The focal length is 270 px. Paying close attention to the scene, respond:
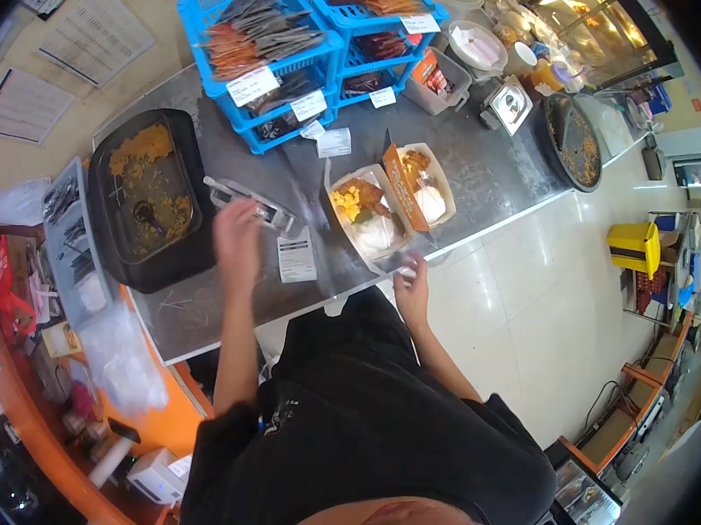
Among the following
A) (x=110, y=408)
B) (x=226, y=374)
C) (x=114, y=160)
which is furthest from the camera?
(x=110, y=408)

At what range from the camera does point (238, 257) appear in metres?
0.370

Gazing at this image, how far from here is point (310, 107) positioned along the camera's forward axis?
416 mm

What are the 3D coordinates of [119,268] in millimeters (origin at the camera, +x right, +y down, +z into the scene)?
(-652, 14, 555)

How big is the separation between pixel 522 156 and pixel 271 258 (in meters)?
0.795

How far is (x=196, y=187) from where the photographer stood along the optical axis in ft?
1.915

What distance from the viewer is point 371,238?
59.9 cm

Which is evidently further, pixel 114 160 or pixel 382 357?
pixel 114 160

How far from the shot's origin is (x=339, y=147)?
594 mm

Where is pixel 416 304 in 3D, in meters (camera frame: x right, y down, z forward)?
(0.129, 0.082, 0.514)

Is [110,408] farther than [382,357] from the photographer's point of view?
Yes

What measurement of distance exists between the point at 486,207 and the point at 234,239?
0.631 meters

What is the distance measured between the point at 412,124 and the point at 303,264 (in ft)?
1.463

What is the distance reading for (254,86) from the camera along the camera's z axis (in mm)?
274

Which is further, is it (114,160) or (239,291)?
(114,160)

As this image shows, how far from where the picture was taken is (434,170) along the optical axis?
24.03 inches

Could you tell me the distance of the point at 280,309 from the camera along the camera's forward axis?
2.093 ft

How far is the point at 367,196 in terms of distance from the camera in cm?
60.3

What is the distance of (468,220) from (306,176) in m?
0.428

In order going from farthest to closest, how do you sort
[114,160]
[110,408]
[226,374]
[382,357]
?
[110,408] → [114,160] → [382,357] → [226,374]

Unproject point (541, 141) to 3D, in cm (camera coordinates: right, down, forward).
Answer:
(63.5, -39.8, 65.5)

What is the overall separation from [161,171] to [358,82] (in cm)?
55.7

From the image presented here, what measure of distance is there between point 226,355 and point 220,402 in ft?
0.295
